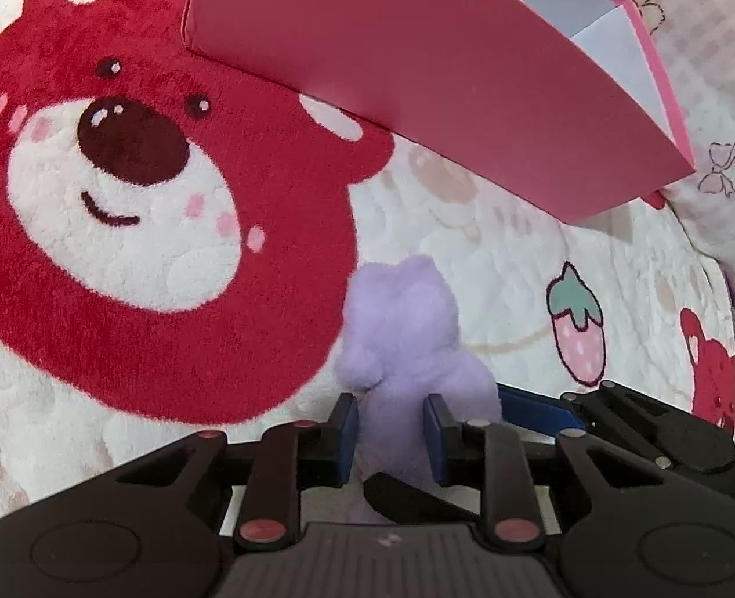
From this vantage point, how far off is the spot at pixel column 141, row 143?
Around 15.9 cm.

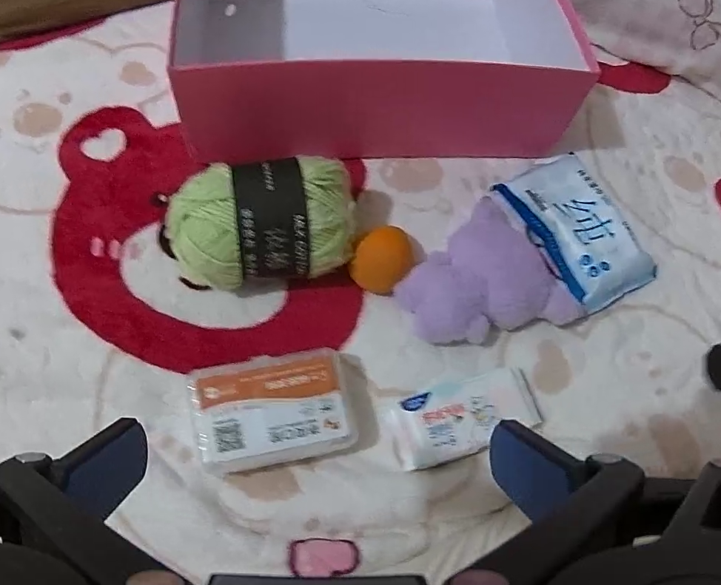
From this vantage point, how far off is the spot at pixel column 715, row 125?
Around 46.3 cm.

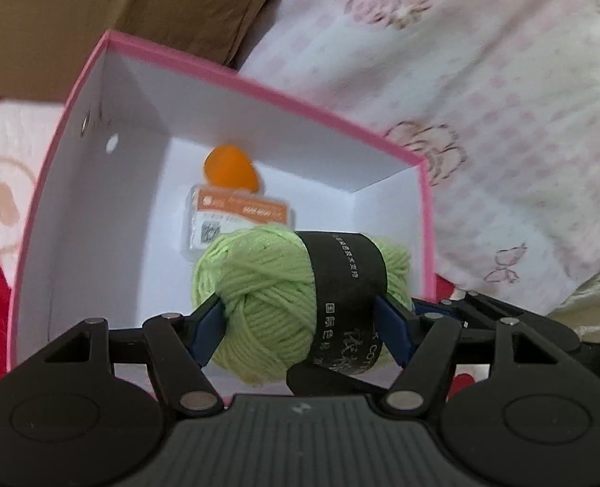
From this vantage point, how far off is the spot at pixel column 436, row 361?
Around 7.6 cm.

